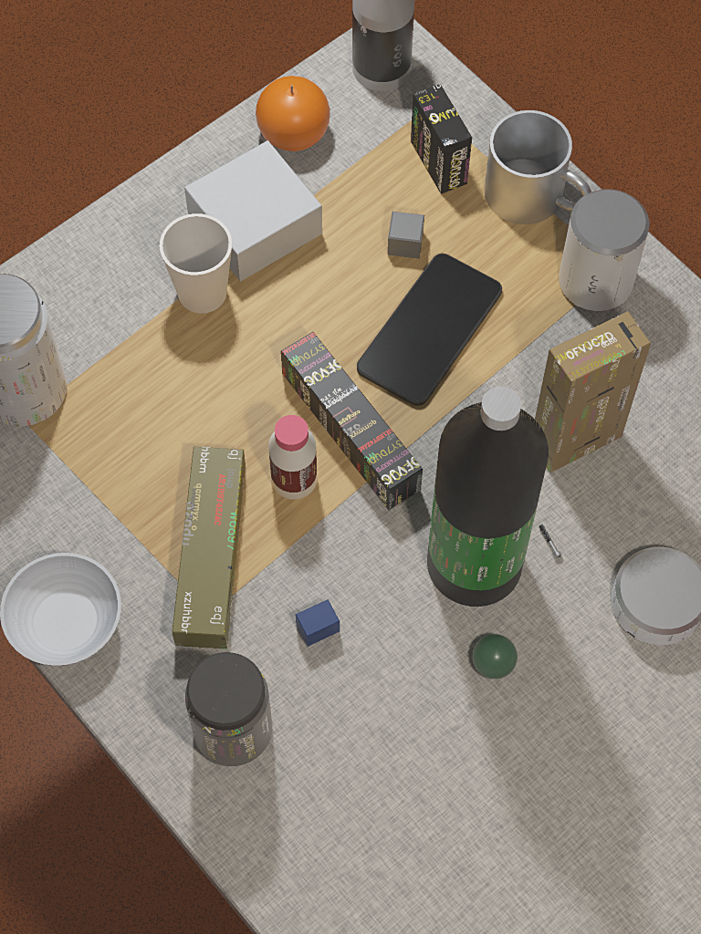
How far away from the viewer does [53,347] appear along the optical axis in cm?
162.9

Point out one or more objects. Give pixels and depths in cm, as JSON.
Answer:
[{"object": "phone", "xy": [429, 329], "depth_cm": 173.4}]

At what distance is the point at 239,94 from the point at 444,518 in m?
1.666

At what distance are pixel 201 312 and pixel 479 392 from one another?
28.5cm

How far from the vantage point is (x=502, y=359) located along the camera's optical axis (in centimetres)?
172.9

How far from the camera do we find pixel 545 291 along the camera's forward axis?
176.3 centimetres

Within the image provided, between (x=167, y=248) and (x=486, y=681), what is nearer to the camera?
(x=486, y=681)

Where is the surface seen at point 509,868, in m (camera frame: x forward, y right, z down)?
(1.513, 0.135, 0.342)

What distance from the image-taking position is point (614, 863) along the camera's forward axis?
151.5cm

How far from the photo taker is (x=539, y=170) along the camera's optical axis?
1822 millimetres

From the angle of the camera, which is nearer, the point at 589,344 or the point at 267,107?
the point at 589,344

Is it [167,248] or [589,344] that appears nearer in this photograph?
[589,344]

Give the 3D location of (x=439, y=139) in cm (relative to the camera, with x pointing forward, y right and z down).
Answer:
(174.6, 8.7, -32.2)

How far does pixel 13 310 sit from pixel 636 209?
586mm

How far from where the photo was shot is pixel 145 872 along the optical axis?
2.418 metres

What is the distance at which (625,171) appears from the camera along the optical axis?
115.10 inches

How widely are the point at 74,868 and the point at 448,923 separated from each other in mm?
1047

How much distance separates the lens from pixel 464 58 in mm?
3024
